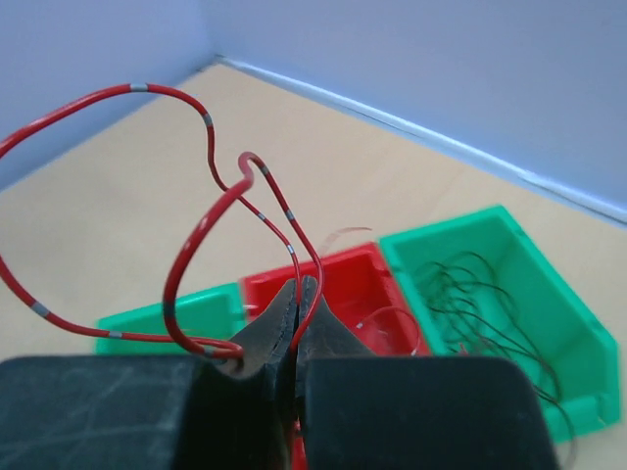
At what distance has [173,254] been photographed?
447 millimetres

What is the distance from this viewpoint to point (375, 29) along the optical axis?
0.495m

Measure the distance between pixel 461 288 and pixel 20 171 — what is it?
26.08 inches

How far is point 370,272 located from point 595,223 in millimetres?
271

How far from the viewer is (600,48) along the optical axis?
1.144 ft

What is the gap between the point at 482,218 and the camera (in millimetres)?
334

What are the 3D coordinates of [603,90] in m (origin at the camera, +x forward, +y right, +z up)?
(0.368, 0.278, 0.142)

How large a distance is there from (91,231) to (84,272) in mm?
64

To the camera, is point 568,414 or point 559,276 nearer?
point 568,414

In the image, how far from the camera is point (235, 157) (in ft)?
1.782

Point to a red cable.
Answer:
(209,132)

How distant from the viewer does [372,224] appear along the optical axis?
17.47 inches

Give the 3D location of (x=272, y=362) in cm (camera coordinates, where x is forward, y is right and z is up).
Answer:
(7.3, -0.8, -2.3)

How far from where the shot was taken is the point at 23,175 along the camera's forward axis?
0.603 metres

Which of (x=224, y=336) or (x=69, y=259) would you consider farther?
(x=69, y=259)

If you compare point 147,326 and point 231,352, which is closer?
point 231,352

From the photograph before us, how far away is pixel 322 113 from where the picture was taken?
586mm

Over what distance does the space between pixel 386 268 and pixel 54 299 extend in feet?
1.204
